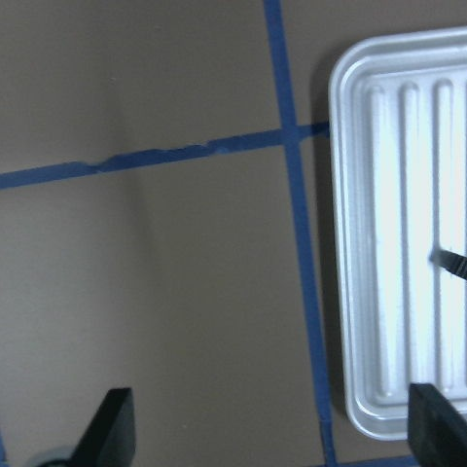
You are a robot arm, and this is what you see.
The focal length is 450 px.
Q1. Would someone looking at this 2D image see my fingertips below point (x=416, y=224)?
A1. yes

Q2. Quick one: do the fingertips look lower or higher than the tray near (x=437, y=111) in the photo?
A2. lower

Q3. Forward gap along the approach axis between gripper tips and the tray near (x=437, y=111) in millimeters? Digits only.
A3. 134

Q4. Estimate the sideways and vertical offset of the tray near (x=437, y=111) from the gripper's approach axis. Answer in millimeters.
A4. right by 113, then up by 119

